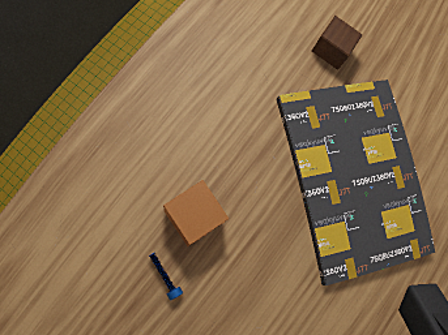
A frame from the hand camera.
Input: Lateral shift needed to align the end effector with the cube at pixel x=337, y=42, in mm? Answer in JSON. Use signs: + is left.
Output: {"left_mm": -166}
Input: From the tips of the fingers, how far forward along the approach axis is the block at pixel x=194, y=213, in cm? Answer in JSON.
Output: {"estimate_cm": 26.0}
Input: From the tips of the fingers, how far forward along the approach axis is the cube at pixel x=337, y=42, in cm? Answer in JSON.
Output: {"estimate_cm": 38.1}
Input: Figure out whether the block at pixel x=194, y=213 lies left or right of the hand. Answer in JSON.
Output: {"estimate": "right"}
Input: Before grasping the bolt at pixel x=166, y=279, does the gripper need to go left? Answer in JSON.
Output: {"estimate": true}
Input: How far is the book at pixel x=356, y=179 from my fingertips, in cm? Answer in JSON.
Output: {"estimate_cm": 38.2}
